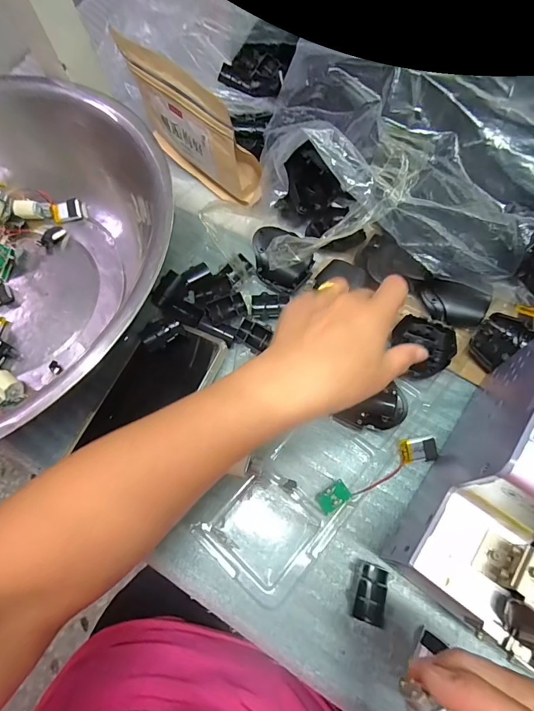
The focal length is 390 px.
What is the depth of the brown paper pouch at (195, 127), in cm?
40.4
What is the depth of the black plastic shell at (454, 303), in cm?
36.3
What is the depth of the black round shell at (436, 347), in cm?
35.1
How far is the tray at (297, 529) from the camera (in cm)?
31.3
